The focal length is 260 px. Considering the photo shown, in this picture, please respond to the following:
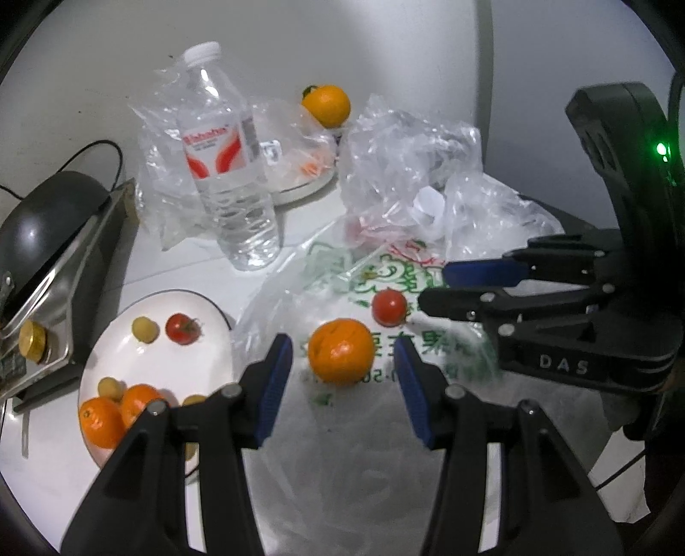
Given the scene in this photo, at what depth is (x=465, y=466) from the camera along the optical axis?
0.045 m

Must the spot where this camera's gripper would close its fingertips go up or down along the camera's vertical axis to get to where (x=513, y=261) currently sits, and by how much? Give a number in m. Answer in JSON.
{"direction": "up", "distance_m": 0.044}

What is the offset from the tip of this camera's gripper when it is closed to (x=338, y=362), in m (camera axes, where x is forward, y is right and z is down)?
(0.018, -0.001, 0.016)

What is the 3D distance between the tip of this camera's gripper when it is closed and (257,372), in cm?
5.1

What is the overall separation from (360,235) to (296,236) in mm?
102

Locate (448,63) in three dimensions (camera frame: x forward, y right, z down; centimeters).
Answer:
(51.7, 30.8, -60.9)

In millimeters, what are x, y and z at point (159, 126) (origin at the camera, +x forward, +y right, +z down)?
(194, -191, -159)

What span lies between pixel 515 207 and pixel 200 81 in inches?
12.68

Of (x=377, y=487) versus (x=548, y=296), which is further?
(x=377, y=487)

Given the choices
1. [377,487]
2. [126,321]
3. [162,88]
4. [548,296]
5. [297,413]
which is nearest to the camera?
[548,296]

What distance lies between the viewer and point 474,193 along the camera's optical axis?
0.760 feet

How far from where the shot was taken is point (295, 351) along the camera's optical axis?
7.41 inches

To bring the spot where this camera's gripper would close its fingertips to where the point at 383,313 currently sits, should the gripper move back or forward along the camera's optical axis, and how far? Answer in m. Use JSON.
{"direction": "forward", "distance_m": 0.062}

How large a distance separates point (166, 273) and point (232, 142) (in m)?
0.196

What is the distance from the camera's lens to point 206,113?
6.10 inches

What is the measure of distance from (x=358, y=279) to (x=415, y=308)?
59 millimetres

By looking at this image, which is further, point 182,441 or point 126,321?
point 126,321

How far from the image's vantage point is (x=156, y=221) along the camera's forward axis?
0.280 m

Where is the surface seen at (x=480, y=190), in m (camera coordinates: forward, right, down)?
(0.229, 0.143, -0.087)

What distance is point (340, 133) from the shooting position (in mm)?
465

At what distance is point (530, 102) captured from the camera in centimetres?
33.8

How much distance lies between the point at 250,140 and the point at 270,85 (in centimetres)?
37.1

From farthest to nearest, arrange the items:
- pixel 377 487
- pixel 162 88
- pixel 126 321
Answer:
pixel 162 88 → pixel 126 321 → pixel 377 487

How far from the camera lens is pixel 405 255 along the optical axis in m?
0.241

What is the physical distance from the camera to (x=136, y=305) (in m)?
0.198

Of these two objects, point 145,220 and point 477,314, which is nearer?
point 477,314
